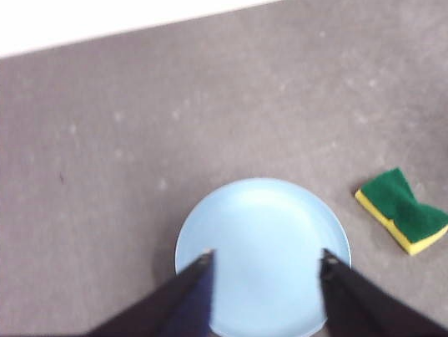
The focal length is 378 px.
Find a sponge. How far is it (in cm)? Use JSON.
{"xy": [403, 210], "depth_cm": 47.3}
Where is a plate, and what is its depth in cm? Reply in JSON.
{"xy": [262, 227], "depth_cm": 47.7}
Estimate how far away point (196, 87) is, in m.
0.622
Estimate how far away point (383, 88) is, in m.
0.646
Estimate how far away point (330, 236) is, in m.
0.473
